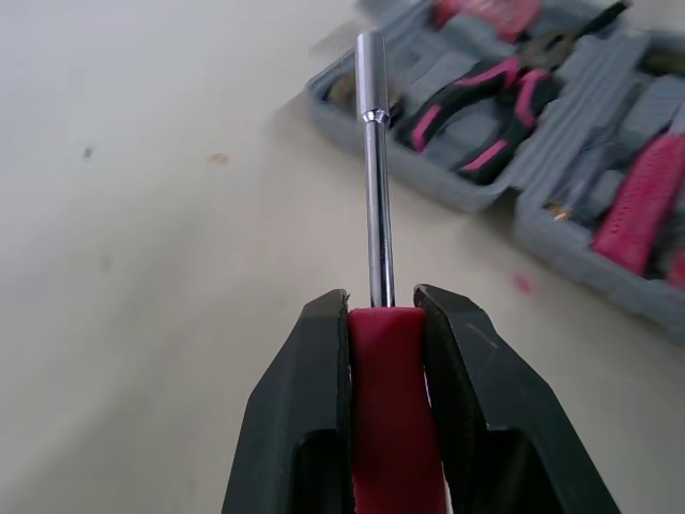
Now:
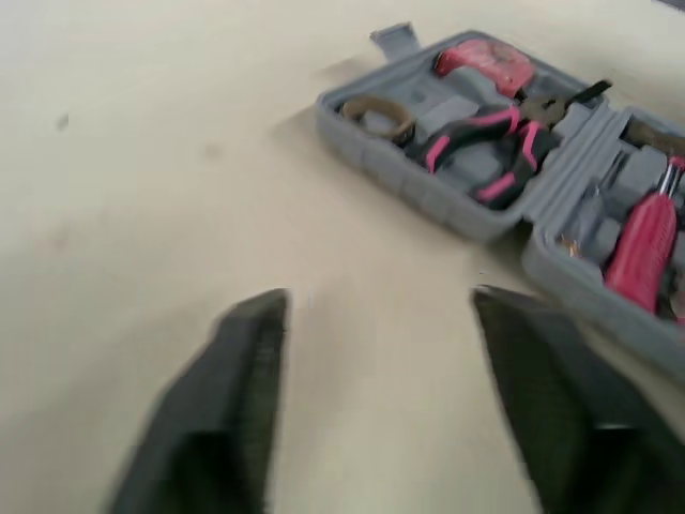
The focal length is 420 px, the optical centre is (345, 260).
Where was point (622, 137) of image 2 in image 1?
[639, 68]
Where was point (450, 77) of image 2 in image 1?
[446, 30]
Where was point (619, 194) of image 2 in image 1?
[625, 139]
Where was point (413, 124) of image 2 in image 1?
[401, 98]
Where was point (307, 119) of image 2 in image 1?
[302, 105]
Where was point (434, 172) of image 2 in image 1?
[421, 150]
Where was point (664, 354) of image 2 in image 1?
[647, 311]
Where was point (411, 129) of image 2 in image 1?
[399, 104]
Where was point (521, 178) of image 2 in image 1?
[513, 141]
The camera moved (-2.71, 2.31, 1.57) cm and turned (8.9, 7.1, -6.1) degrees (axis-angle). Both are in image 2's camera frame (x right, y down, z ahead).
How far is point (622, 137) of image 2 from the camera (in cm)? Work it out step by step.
In image 1: (639, 68)
Lens distortion: small
With the camera's turn undone = (639, 68) rotated by (-8.9, -7.1, 6.1) degrees = (569, 178)
Disparity in x = 569 − 622 = -53 px
Pixels from centre = 569 − 345 = 224 px
Depth = (focal length × move right − pixels from centre × move ahead) / disparity = (420 × (-2.71) − 224 × 1.57) / (-53) = (-1138.2 − 351.68) / (-53) = -1489.88 / (-53) = 28.1 cm
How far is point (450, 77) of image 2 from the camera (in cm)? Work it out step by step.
In image 1: (446, 30)
Lens distortion: small
With the camera's turn undone = (446, 30) rotated by (-8.9, -7.1, 6.1) degrees = (406, 121)
Disparity in x = 406 − 450 = -44 px
Pixels from centre = 406 − 345 = 61 px
Depth = (focal length × move right − pixels from centre × move ahead) / disparity = (420 × (-2.71) − 61 × 1.57) / (-44) = (-1138.2 − 95.77) / (-44) = -1233.97 / (-44) = 28.0 cm
